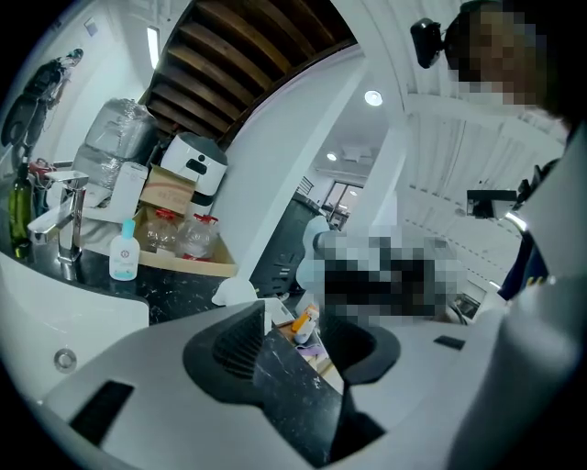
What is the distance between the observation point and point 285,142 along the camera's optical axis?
0.78 m

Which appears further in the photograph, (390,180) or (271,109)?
(271,109)

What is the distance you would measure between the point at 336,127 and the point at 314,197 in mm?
3729

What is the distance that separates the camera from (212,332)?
0.06m

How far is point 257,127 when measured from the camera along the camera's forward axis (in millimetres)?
1304

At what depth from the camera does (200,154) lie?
851 millimetres

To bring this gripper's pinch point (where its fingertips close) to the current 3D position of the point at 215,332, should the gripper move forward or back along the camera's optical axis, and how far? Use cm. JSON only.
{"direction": "back", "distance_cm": 5.2}

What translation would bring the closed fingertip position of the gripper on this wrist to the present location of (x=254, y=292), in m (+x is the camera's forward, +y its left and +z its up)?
(0.227, 0.108, -0.099)

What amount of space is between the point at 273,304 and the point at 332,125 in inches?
50.51

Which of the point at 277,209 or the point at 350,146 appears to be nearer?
the point at 277,209

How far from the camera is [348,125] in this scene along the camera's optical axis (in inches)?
129.14

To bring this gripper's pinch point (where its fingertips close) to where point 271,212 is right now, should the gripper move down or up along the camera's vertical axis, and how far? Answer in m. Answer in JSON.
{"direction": "up", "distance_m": 0.162}

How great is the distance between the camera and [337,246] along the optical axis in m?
0.12

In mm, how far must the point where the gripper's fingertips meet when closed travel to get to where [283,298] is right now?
1323

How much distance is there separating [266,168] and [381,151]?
1.28 m

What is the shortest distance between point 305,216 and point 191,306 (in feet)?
3.12

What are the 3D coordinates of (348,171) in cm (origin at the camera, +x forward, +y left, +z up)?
(574.6, -250.8, 285.5)

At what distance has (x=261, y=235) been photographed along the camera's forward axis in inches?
27.85

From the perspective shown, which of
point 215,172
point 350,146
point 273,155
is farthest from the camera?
point 350,146

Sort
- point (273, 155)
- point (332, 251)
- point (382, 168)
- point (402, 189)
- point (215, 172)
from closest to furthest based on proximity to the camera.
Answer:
point (332, 251), point (273, 155), point (215, 172), point (382, 168), point (402, 189)

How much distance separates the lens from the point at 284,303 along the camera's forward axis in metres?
1.35

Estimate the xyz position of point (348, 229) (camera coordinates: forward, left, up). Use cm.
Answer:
(125.1, -52.8, 4.5)

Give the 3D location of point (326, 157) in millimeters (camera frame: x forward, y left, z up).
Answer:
(5624, -1517, 3410)

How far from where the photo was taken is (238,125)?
1.57 m

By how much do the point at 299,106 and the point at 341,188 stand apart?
619.9 centimetres

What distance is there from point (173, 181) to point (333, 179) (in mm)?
6996

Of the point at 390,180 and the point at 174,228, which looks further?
the point at 390,180
